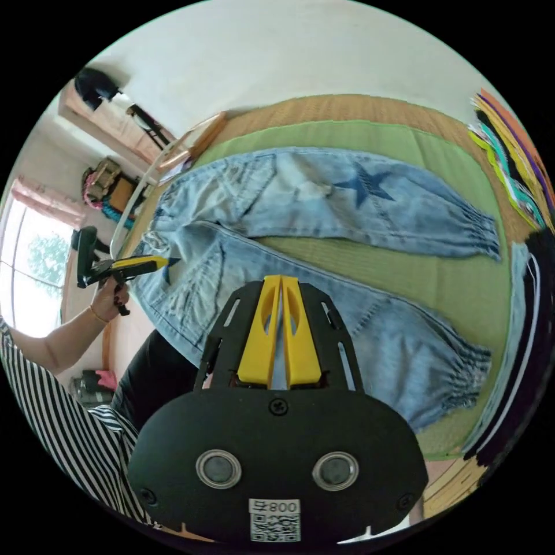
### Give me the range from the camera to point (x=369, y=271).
Looks like 234 millimeters.

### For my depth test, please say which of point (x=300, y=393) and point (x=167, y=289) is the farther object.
That's point (x=167, y=289).

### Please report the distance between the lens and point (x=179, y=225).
About 457 millimeters.

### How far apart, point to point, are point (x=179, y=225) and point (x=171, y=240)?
Around 82 millimeters.

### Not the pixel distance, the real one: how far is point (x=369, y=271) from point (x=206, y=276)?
Just about 328 millimeters.

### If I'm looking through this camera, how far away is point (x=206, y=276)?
Depth: 349 millimeters.

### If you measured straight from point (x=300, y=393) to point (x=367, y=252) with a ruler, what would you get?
Roughly 250 millimeters in a straight line.

